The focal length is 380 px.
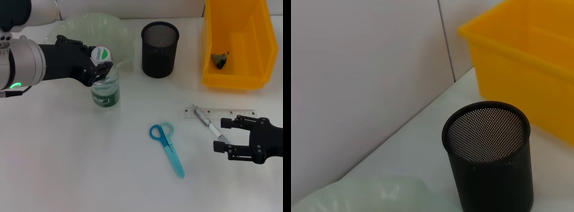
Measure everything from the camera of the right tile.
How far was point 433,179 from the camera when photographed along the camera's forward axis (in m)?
0.456

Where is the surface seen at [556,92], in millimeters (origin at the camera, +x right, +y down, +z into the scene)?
(132, -15, 402)

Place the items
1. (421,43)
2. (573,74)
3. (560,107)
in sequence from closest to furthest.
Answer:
(573,74)
(560,107)
(421,43)

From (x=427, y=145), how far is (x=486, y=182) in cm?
16.6

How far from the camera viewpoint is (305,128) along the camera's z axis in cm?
42.1

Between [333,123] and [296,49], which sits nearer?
[296,49]

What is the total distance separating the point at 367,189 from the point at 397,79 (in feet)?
0.525

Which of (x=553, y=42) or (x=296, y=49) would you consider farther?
(x=553, y=42)

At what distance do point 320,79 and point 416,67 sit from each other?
145mm

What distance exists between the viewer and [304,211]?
1.267 feet

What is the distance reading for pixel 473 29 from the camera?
48.0cm

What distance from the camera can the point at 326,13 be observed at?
39.2 centimetres

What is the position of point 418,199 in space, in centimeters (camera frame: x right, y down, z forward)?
(-1.3, 9.2, 37.9)

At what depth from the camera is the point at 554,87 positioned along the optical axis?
400 millimetres

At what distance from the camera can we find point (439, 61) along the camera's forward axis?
0.546 meters

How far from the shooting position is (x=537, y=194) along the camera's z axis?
409 mm

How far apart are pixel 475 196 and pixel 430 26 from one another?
0.246 metres

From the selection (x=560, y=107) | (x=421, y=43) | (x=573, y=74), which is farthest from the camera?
(x=421, y=43)

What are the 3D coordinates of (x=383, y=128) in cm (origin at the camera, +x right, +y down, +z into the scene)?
(-6.5, 3.0, 51.1)

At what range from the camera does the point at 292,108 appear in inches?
15.75

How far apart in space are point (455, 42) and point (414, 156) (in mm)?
181

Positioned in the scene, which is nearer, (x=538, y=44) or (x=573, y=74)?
(x=573, y=74)

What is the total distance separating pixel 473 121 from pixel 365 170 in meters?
0.172
